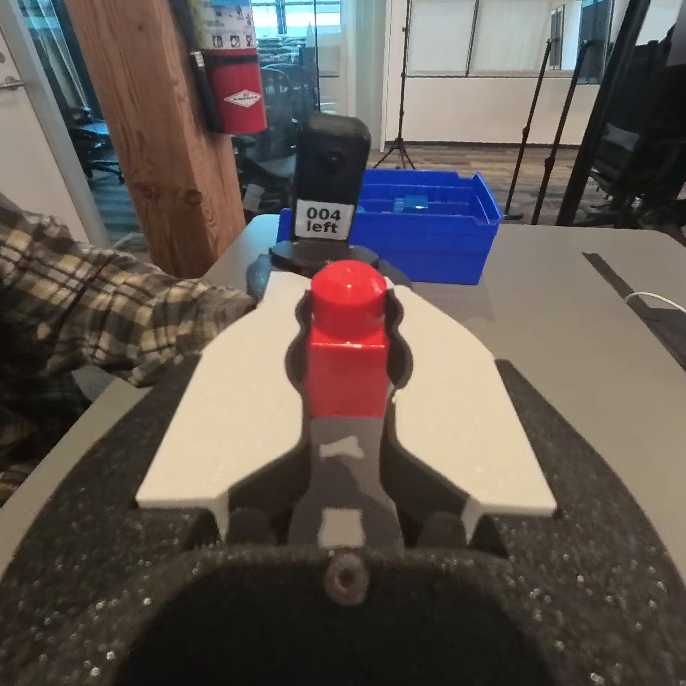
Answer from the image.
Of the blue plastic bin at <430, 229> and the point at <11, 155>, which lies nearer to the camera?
blue plastic bin at <430, 229>

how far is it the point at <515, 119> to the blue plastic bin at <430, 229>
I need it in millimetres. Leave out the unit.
5115

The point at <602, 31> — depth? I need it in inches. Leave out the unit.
54.9

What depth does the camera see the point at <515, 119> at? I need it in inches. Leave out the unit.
173.3

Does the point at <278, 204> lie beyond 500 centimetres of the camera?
no

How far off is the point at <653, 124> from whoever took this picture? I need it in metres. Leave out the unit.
1.733

